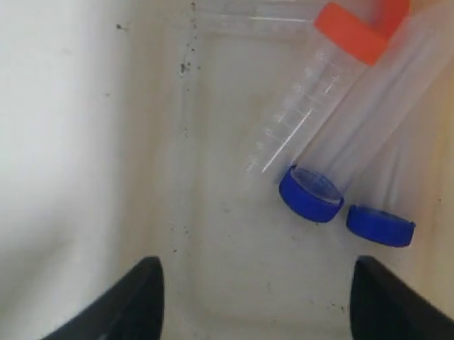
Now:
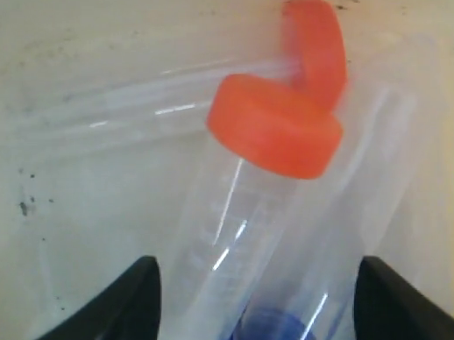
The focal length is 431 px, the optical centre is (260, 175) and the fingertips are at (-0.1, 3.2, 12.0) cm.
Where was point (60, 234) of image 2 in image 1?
[198, 90]
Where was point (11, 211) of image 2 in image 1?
[177, 67]
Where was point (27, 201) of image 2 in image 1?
[185, 64]
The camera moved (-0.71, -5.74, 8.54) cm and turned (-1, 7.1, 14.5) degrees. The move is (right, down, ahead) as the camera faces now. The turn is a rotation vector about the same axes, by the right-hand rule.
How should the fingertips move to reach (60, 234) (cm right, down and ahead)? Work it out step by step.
Same point in image 1: (198, 90)
Lens distortion: small
Without the rotation = (198, 90) rotated by (1, -7.1, -14.5) degrees = (121, 105)
Disparity in y = 105 - 234 = -129 px
Pixels from centre = 105 - 175 = -70 px
Depth = (focal length * move down - pixels from centre * move ahead) / disparity = (431 * (-5.74) - (-70) * 8.54) / (-129) = (-2473.94 - (-597.8)) / (-129) = -1876.14 / (-129) = 14.5 cm
Right of the camera = (x - centre x) * depth / focal length = (60 - 260) * 14.5 / 431 = -6.7 cm
Down from the camera = (y - centre y) * depth / focal length = (234 - 175) * 14.5 / 431 = 2.0 cm
From the fingertips = (right, down, depth) - fingertips = (-6.7, 2.0, 14.5) - (-0.1, 3.2, 12.0) = (-6.6, -1.2, 2.5) cm
Would the fingertips close on that exact spot? no
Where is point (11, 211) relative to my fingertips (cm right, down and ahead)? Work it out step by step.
Same point in image 1: (177, 67)
Lens distortion: small
Without the rotation = (177, 67) rotated by (1, -7.1, -14.5) degrees = (93, 87)
Disparity in y = 87 - 211 = -124 px
Pixels from centre = 87 - 175 = -88 px
Depth = (focal length * move down - pixels from centre * move ahead) / disparity = (431 * (-5.74) - (-88) * 8.54) / (-124) = (-2473.94 - (-751.52)) / (-124) = -1722.42 / (-124) = 13.9 cm
Right of the camera = (x - centre x) * depth / focal length = (11 - 260) * 13.9 / 431 = -8.0 cm
Down from the camera = (y - centre y) * depth / focal length = (211 - 175) * 13.9 / 431 = 1.2 cm
From the fingertips = (right, down, depth) - fingertips = (-8.0, 1.2, 13.9) - (-0.1, 3.2, 12.0) = (-7.9, -2.0, 1.9) cm
Would the fingertips close on that exact spot? no
